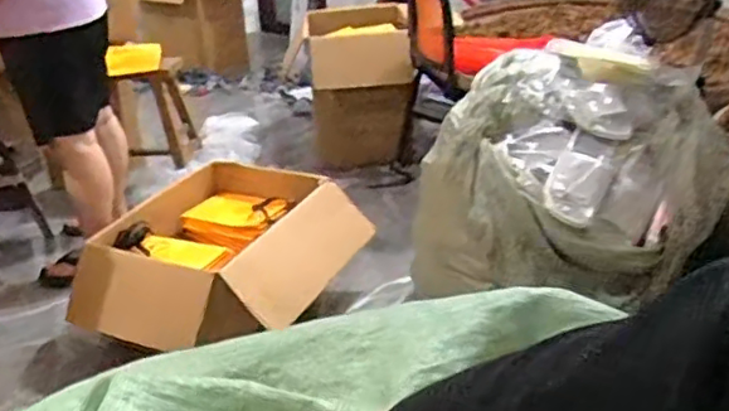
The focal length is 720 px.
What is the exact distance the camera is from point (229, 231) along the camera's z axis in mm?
2014

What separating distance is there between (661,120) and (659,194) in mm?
221

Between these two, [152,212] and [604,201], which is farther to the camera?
[152,212]

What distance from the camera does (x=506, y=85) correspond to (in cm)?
166.5

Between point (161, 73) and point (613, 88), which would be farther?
point (161, 73)

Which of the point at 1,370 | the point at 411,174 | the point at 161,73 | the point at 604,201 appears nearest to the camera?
the point at 604,201

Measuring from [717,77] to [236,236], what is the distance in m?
1.46

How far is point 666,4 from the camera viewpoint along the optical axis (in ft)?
6.00

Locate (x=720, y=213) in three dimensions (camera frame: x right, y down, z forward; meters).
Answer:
(0.749, 0.018, 1.540)

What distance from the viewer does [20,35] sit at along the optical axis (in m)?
1.87

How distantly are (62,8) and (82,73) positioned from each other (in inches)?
8.64

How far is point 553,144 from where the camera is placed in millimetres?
1599

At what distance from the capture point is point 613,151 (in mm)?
1556

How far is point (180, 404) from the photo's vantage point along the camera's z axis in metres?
0.71

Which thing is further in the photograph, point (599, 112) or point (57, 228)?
point (57, 228)

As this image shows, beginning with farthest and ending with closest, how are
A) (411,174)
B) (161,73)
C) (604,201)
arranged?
(411,174) > (161,73) > (604,201)

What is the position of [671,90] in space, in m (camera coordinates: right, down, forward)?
(0.672, -0.252, 1.602)

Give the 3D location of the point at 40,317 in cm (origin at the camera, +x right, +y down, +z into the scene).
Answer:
(-89.6, 30.9, 194.8)

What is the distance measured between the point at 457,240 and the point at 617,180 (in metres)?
0.35

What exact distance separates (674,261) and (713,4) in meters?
0.67

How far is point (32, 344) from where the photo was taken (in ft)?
6.28

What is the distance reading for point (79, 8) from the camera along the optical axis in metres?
1.90

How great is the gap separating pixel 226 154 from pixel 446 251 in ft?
4.66
